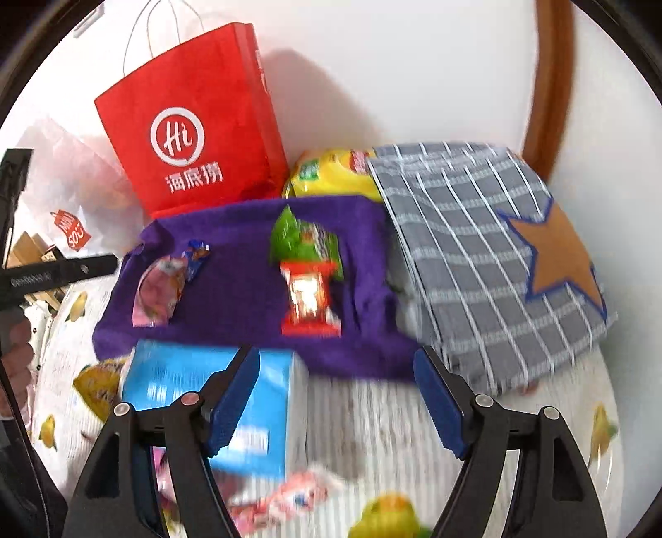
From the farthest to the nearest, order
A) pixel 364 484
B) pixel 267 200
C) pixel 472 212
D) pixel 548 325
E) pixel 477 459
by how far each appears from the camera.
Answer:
pixel 267 200, pixel 472 212, pixel 548 325, pixel 364 484, pixel 477 459

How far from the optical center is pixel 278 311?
0.811ft

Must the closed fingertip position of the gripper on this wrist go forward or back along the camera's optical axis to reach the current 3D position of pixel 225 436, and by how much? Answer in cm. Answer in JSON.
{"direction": "back", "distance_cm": 6.3}

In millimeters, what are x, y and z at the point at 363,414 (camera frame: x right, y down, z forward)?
(22, 106, 185)

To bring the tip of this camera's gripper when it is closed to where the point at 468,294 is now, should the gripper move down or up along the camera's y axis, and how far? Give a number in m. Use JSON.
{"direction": "up", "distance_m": 0.025}

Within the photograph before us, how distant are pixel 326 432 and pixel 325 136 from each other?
0.404 metres

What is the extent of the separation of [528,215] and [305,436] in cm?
36.1

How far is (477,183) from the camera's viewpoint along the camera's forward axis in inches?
11.51

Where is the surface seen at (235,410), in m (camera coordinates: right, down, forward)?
(-0.036, 0.046, 0.078)

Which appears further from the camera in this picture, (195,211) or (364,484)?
(195,211)

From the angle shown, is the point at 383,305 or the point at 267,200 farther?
the point at 267,200

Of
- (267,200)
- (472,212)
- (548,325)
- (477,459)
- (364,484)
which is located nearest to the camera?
(477,459)

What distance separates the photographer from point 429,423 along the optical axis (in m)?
0.173

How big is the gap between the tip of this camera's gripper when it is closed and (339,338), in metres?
0.076

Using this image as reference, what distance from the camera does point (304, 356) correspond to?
185 millimetres

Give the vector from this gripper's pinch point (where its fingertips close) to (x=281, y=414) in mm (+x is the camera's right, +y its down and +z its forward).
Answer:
(-34, 44, 8)

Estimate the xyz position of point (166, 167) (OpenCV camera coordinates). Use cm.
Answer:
(-23.0, -15.5, 26.4)

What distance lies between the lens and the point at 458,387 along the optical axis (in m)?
0.075

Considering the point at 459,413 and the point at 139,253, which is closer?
the point at 459,413

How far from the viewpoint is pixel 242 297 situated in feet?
0.855

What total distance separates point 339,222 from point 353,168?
9.5cm

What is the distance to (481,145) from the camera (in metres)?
0.309

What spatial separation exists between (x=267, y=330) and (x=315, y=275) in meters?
0.071

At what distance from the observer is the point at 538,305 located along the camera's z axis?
20.3cm

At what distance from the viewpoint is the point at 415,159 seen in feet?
1.028

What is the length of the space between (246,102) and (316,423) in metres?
0.319

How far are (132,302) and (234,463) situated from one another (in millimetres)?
262
